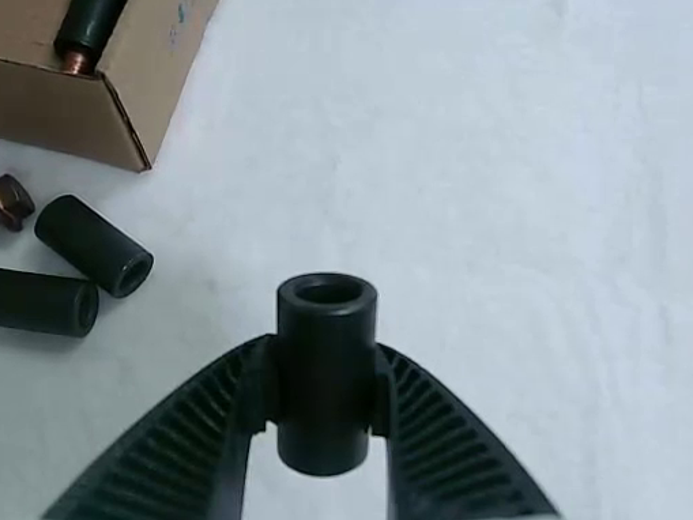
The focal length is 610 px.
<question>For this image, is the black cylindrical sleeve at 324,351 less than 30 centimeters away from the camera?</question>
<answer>yes</answer>
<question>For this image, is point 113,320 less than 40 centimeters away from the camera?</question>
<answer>yes</answer>
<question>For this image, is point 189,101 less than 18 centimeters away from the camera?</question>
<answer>no</answer>
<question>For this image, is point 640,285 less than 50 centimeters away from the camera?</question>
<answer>yes</answer>
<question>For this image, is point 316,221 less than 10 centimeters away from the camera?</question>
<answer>no</answer>
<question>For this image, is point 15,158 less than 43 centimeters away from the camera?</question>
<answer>yes</answer>
